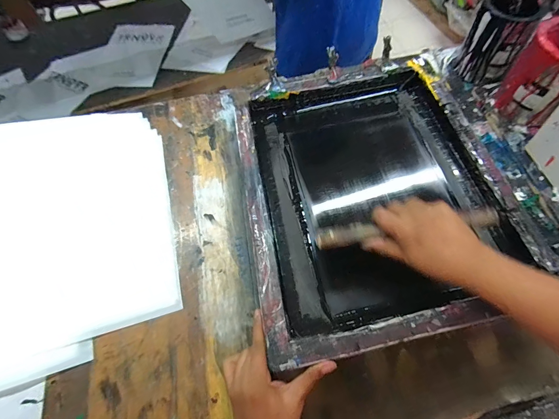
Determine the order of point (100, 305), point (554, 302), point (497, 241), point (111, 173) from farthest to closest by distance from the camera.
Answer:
point (111, 173) > point (100, 305) > point (497, 241) > point (554, 302)

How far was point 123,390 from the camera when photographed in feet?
1.502

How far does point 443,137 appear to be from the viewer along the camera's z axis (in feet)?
1.798

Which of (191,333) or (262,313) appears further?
(191,333)

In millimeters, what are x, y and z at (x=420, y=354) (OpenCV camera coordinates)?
(251, 257, 530)

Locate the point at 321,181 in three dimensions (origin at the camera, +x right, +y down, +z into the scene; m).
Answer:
(0.076, -0.049, 0.548)

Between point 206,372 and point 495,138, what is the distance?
63.8 centimetres

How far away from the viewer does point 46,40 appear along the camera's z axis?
5.193 ft

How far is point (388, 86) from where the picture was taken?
0.625 meters

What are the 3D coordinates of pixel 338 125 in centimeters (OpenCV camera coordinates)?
(11.7, -16.5, 60.2)

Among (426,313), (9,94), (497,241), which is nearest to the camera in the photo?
(426,313)

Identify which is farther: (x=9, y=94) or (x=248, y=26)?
(x=9, y=94)

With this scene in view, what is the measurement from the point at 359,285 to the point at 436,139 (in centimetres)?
31.6

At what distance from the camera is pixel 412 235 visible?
0.364 metres

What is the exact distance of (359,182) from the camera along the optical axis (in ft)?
1.766

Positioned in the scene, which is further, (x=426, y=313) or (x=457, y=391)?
(x=457, y=391)

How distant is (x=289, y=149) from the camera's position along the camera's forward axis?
23.33 inches

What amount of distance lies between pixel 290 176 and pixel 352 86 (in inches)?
9.44

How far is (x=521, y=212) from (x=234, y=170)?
0.479 meters

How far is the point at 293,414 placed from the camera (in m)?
0.377

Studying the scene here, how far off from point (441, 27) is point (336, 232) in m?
2.135

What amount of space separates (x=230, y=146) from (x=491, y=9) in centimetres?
53.1

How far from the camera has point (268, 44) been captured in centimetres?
123.0
